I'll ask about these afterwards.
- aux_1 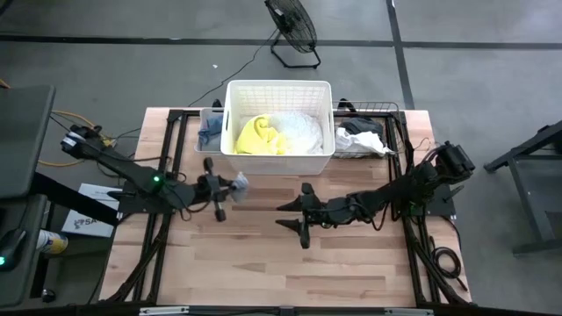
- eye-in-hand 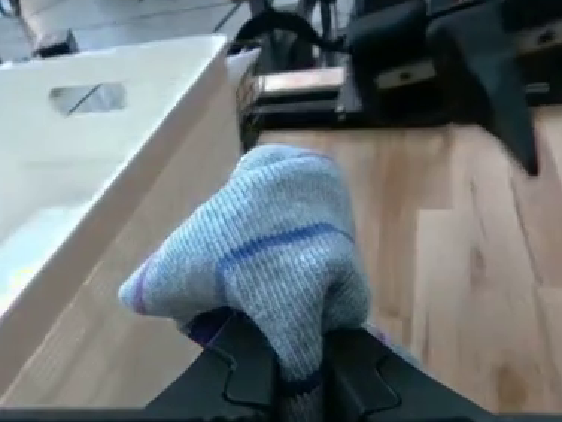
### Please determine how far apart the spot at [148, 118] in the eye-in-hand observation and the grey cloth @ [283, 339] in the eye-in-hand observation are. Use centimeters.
36.9 cm

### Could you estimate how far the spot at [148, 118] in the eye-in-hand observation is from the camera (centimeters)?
41.4 cm

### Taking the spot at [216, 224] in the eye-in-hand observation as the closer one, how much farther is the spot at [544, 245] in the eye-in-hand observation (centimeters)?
34.6 cm

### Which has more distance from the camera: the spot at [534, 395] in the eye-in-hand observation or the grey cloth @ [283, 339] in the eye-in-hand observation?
The spot at [534, 395] in the eye-in-hand observation

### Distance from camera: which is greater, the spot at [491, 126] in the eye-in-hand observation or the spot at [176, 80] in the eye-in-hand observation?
The spot at [176, 80] in the eye-in-hand observation

